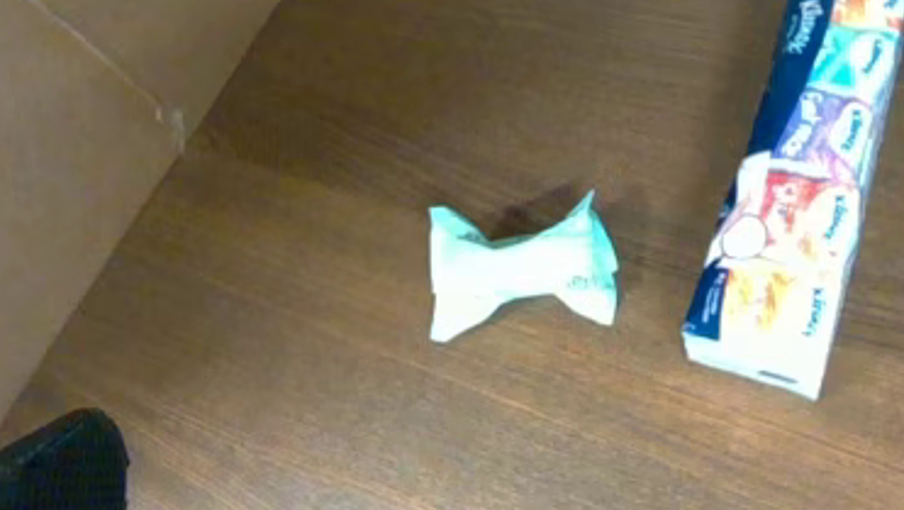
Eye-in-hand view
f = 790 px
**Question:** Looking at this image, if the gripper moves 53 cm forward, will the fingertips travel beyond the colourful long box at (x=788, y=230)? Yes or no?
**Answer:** Yes.

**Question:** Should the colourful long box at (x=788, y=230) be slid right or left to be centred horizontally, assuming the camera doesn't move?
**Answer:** Left.

